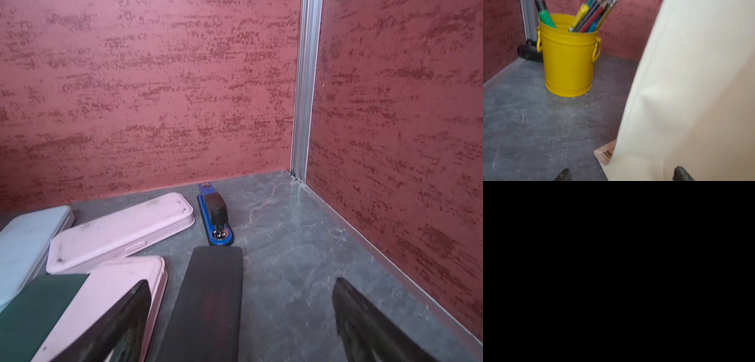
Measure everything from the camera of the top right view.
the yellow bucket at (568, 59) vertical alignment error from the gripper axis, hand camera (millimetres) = up: 20
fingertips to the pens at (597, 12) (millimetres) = 205
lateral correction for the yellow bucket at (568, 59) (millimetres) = left: 89
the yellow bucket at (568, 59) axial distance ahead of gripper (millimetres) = 176
